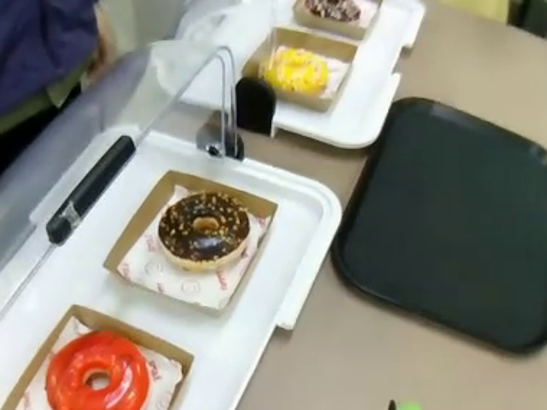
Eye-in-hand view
Can you tell how far the red donut at 97,380 is from the camera?
16.7 in or so.
I need the actual distance from the red donut at 97,380 to the spot at pixel 491,152, not the on-screen one.
Somewhere around 22.6 in.
What's the z-distance of the spot at pixel 84,273 from the camera?
20.1 in.
Which is closer to the camera if you compare the spot at pixel 358,111 and the spot at pixel 101,305?
the spot at pixel 101,305
11 in: is the spot at pixel 250,87 farther than that from the camera? Reply YES or NO.
YES
the depth at the spot at pixel 498,191?
Roughly 24.9 in.
Compute the depth of the spot at pixel 491,152 in camera coordinates.
It's roughly 26.8 in from the lens.
How much distance separates the camera from the spot at pixel 497,260?
I'd say 22.0 in.
